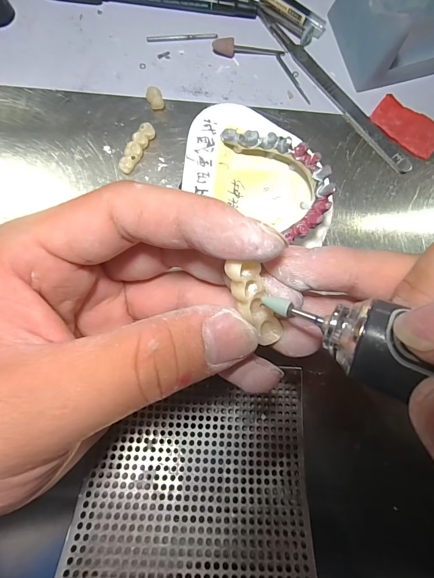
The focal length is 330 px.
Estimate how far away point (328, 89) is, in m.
0.20
